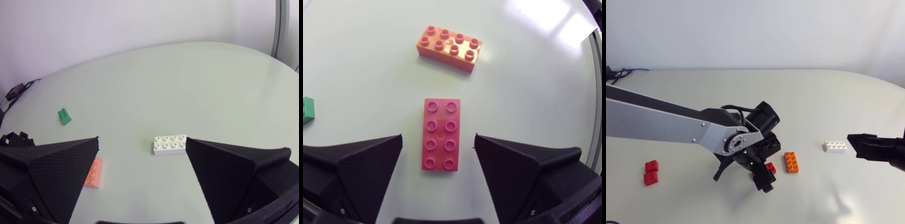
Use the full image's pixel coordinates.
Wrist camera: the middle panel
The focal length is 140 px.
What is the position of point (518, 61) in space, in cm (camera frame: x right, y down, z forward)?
(8.1, -5.9, 15.1)

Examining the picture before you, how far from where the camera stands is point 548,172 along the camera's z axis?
4.9 centimetres

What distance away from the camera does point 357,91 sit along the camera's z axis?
14.0 centimetres

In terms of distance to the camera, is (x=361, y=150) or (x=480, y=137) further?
(x=480, y=137)

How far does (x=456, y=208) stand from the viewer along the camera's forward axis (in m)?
0.126

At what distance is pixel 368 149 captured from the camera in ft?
0.217

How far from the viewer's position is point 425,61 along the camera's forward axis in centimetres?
14.7

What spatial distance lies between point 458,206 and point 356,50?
232mm

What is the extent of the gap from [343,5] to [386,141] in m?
0.316

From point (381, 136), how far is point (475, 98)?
106mm

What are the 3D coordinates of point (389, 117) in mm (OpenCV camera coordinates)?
(-66, 6, 138)

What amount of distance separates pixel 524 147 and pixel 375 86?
15.4 cm

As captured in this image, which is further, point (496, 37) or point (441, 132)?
point (496, 37)

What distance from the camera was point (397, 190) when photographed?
127 mm

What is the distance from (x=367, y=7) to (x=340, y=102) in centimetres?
17.2

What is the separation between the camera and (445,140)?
116mm

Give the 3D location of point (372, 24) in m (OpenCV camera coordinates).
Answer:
(-0.116, -0.129, 0.155)

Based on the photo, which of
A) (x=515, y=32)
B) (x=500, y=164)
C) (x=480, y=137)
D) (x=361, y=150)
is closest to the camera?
(x=361, y=150)

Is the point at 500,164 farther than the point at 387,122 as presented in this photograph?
No

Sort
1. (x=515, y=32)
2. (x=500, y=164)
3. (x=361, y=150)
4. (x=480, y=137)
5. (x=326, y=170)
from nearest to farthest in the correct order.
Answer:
(x=326, y=170), (x=361, y=150), (x=500, y=164), (x=480, y=137), (x=515, y=32)

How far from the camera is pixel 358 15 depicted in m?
0.158

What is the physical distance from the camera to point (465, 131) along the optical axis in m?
0.138

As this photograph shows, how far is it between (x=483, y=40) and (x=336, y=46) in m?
0.223
